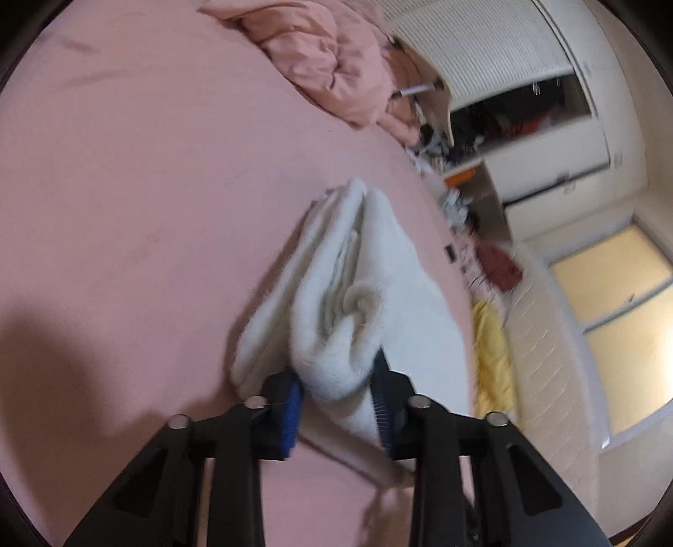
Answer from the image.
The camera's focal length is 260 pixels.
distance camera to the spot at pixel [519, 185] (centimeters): 123.9
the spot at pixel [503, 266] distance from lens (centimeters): 124.1
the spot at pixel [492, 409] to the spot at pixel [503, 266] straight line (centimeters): 93.2
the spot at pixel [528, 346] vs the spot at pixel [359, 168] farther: spot at pixel [528, 346]
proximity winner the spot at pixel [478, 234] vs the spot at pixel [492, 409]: spot at pixel [492, 409]
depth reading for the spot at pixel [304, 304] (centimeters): 13.5
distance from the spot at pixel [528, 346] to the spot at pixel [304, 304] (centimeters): 131.1
